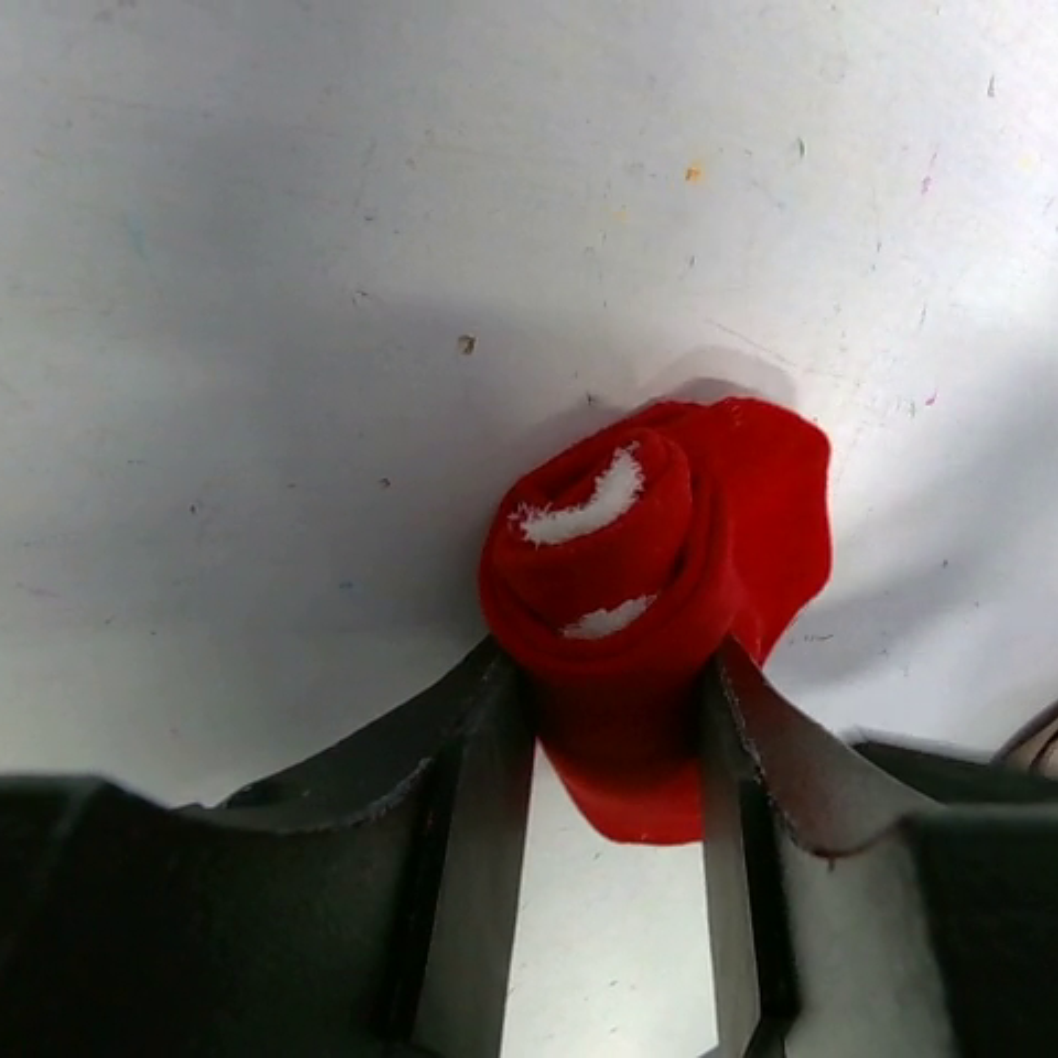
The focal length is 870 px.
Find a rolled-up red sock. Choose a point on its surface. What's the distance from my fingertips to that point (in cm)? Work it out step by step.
Where the fingertips would meet: pixel (619, 637), depth ≈ 14.9 cm
Rolled-up red sock: pixel (668, 538), depth ≈ 12.4 cm
Forward = object depth - fingertip depth = 12.4 - 14.9 = -2.5 cm
Right of the fingertips ≈ 0.8 cm
Down from the fingertips ≈ -1.7 cm
Distance = sqrt(forward^2 + right^2 + down^2) = sqrt((-2.5)^2 + 0.8^2 + (-1.7)^2) = 3.1 cm
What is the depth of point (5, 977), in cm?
3.3
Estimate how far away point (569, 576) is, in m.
0.121
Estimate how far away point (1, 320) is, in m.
0.087
